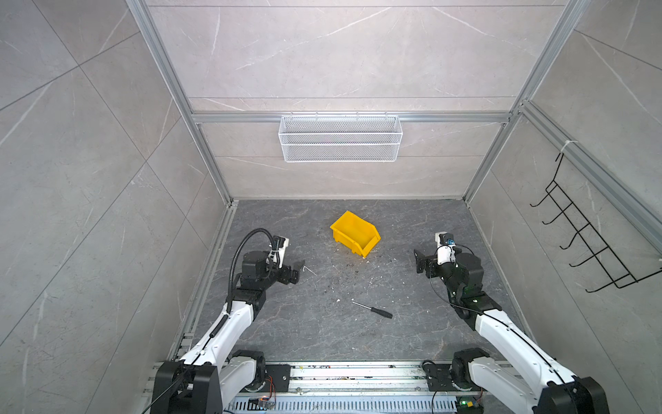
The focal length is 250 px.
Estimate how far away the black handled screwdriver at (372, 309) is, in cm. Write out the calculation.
Physical size ~ 14.7 cm
Endpoints: (351, 302), (392, 316)
Apparent size = sqrt((392 - 351)**2 + (316 - 302)**2) = 43 px
Depth = focal length * physical size / apparent size = 250 * 14.7 / 43 = 85.5 cm
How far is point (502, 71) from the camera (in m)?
0.84
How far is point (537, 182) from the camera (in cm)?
86.1
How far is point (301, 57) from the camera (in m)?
0.80
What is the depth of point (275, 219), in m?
1.16
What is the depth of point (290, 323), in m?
0.86
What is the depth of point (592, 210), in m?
0.68
